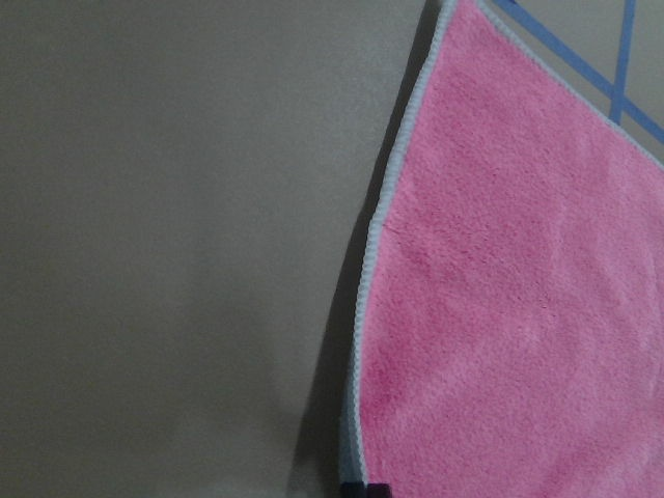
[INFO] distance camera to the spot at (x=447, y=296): 21 centimeters
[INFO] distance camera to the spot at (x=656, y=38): 32 centimeters
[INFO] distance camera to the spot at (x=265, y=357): 17 centimeters
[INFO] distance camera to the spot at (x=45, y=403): 14 centimeters
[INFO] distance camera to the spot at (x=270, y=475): 17 centimeters
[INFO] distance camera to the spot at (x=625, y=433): 25 centimeters
